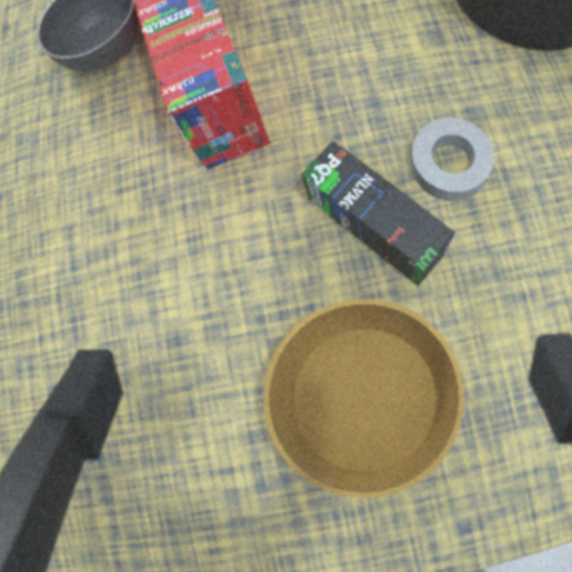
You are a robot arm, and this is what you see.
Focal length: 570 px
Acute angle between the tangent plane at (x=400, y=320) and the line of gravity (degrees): 7
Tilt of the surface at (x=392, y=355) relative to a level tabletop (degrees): 0
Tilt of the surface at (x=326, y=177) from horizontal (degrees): 0
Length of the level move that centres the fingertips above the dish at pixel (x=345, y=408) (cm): 0.4
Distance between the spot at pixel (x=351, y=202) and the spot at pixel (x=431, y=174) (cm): 7.0
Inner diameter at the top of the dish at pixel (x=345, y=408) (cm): 11.3
